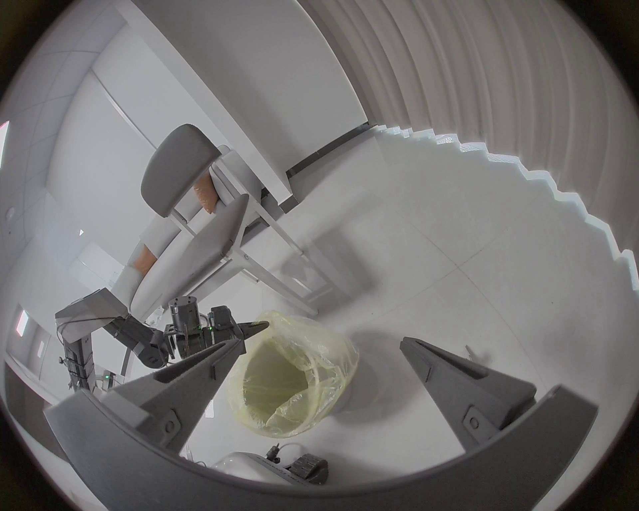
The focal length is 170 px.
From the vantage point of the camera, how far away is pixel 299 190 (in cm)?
148.9

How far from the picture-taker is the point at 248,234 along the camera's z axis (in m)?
1.482

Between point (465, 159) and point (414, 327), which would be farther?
point (465, 159)

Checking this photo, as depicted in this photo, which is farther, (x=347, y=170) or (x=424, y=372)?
(x=347, y=170)

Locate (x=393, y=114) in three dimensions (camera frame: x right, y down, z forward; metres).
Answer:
(0.648, -1.224, 1.165)

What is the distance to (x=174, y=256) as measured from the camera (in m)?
1.260

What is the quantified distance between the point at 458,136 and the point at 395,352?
1.215 m

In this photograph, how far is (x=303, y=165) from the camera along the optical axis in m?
1.780

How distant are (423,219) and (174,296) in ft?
3.051

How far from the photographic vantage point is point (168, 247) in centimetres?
146.1

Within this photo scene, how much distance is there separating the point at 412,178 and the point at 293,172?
1358 millimetres

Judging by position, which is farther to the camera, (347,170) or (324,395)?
(347,170)

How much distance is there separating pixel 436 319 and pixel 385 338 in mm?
159

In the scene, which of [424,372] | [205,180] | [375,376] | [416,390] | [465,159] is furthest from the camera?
[205,180]

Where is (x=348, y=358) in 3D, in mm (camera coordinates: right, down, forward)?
(59, 203, 311)

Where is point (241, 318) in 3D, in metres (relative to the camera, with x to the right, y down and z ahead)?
(-0.421, 0.342, 0.868)

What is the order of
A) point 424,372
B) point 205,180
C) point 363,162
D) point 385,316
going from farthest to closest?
point 363,162
point 205,180
point 385,316
point 424,372

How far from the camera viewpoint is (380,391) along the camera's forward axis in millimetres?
388

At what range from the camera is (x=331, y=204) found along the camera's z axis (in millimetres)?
1067

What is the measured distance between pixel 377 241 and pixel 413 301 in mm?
305

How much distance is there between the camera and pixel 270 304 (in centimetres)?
81.5

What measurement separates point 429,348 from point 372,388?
1.562 ft

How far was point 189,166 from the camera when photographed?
1.634 feet
